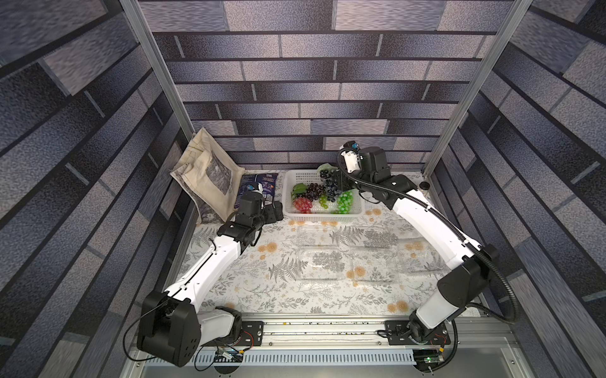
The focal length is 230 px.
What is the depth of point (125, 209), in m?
0.701
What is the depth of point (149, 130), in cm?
81.0
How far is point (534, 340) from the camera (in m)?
0.683
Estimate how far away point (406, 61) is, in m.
0.864
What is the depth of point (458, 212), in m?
1.020
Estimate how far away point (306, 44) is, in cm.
81.8
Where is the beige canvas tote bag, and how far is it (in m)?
(210, 178), 0.960 m
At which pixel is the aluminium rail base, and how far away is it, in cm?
(349, 346), 74.3 cm
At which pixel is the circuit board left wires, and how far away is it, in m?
(222, 353), 0.721 m
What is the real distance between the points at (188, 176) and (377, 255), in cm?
79.6
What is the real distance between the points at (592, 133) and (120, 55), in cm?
126.3
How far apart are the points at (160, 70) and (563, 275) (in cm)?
140.2
